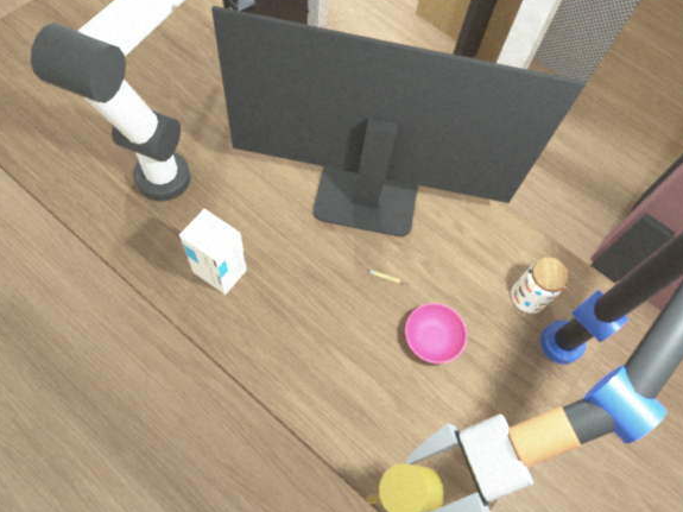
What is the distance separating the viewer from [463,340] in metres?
1.185

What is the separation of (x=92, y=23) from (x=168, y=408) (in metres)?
1.409

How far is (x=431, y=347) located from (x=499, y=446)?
429 mm

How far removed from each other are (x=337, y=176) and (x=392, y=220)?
0.533 feet

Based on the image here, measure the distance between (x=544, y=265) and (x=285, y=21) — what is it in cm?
65.9

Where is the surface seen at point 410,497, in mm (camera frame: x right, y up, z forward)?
(90, -316, 778)

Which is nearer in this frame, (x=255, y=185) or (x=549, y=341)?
(x=549, y=341)

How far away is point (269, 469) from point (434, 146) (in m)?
1.284

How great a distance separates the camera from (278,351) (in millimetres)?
1180

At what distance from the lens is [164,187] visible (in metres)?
1.278

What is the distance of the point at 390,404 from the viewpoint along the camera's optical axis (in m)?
1.151

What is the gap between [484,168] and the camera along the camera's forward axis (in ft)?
3.818

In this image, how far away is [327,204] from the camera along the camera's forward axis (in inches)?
51.91

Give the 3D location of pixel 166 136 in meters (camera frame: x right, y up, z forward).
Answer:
(-0.334, 0.230, 1.151)

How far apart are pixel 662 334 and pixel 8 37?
1.538 m

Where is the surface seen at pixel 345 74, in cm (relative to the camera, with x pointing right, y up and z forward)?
(0.6, 30.6, 100.5)

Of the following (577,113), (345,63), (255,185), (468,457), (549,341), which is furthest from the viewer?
(577,113)

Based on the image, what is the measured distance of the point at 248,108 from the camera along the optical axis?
1135mm

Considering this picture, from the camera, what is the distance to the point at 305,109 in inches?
43.58

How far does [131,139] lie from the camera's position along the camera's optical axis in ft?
3.689

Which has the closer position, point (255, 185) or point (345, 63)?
point (345, 63)

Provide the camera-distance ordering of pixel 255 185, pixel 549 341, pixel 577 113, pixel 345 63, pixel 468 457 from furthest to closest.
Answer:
pixel 577 113 > pixel 255 185 > pixel 549 341 > pixel 345 63 > pixel 468 457
